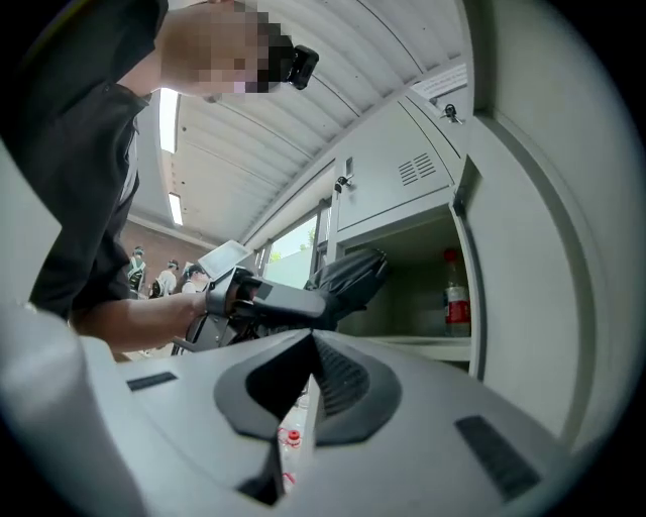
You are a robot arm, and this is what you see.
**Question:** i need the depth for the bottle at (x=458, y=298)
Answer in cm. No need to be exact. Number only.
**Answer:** 29

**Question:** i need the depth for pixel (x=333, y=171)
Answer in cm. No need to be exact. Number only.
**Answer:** 159

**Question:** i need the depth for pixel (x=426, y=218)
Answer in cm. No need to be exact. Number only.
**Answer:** 23

